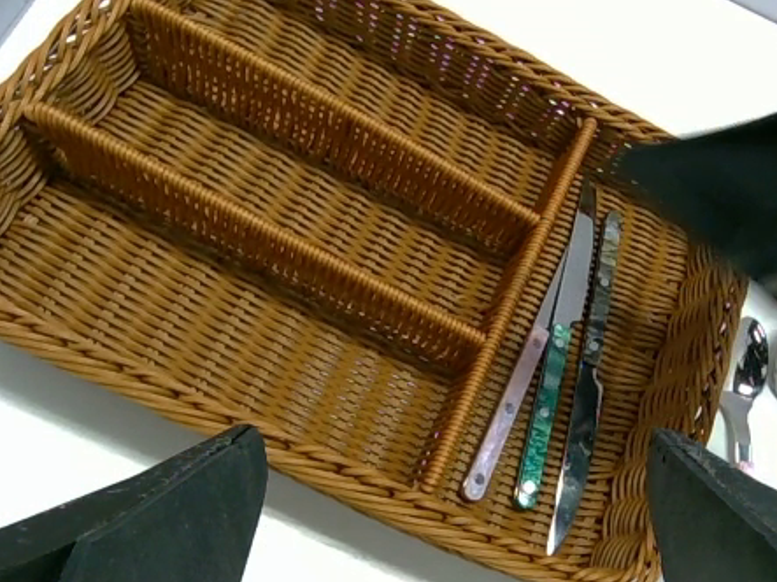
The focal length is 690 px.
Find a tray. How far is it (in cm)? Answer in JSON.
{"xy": [267, 195], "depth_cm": 40.6}
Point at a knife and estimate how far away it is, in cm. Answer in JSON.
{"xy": [590, 391], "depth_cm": 41.7}
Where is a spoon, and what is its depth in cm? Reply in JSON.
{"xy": [749, 347], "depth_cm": 45.2}
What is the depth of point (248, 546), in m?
0.141
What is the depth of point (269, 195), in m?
0.406
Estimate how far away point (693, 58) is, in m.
0.560
